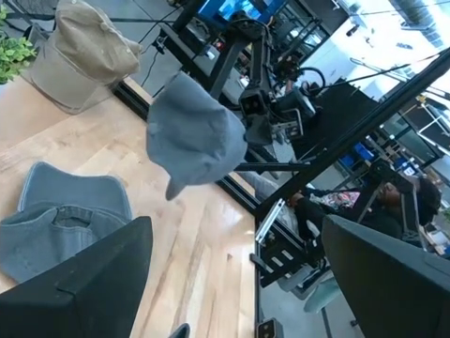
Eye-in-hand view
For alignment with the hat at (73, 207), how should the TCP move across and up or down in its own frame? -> left: 21.7 centimeters, then down: 15.6 centimeters
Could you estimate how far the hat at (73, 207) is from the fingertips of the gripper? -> 42.1 centimeters
